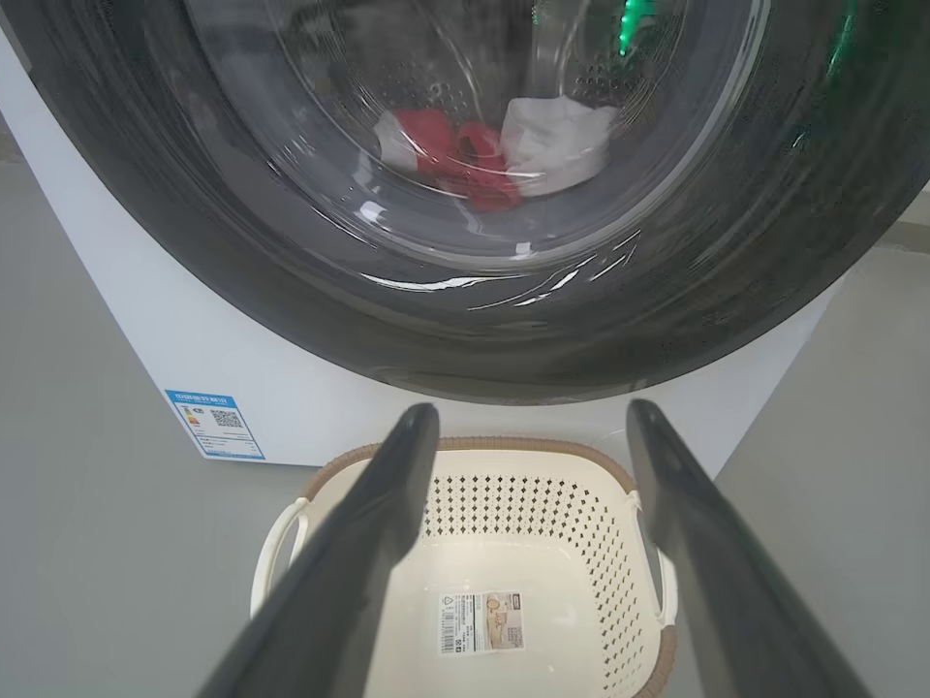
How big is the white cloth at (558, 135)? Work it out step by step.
Physical size ≈ 7.1 cm
Endpoints: (558, 97), (558, 190)
Size in the image = 190 − 97 = 93 px
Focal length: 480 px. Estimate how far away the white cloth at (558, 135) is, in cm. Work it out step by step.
Distance = focal length × physical size / size in the image = 480 × 7.1 / 93 = 36.6 cm
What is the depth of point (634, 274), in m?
0.31
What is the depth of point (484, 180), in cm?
38.0
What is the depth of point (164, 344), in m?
0.41
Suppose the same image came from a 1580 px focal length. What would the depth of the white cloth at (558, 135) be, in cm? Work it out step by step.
Distance = focal length × physical size / size in the image = 1580 × 7.1 / 93 = 120.6 cm
